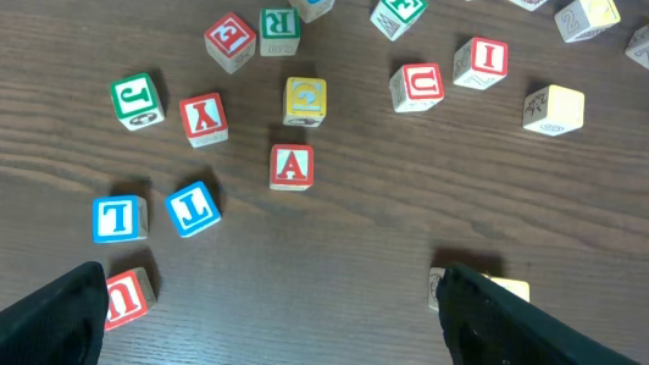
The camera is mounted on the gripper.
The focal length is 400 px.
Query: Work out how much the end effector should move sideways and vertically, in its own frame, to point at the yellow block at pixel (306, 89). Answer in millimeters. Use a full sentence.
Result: The in-plane displacement from the gripper axis to the yellow block at pixel (306, 89) amounts to 28 mm right and 23 mm down.
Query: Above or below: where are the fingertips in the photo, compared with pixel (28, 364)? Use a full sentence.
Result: In the photo, the fingertips are above pixel (28, 364).
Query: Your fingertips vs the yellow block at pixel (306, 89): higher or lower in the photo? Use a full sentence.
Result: The fingertips are lower in the photo.
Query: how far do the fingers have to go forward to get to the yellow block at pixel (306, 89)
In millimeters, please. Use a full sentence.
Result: The along-axis distance from the fingertips to the yellow block at pixel (306, 89) works out to 219 mm.
